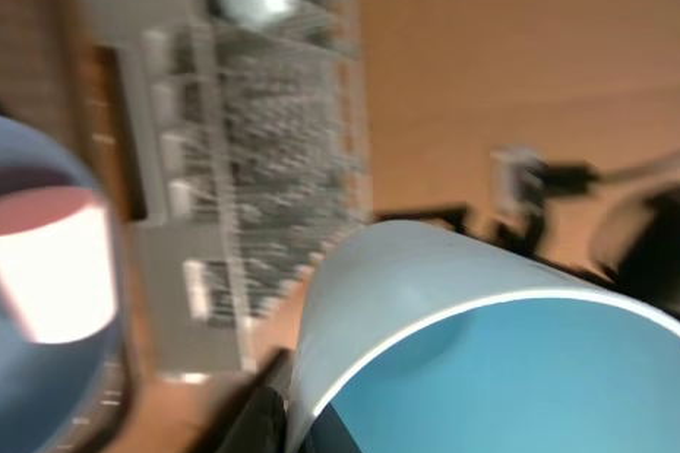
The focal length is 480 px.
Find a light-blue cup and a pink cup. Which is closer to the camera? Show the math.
Light-blue cup: at (524, 393), depth ≈ 13.2 cm
Pink cup: at (37, 233), depth ≈ 25.8 cm
Depths: 13.2 < 25.8
Answer: light-blue cup
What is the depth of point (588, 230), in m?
0.87
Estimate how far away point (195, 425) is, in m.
0.53
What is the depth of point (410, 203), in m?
0.96
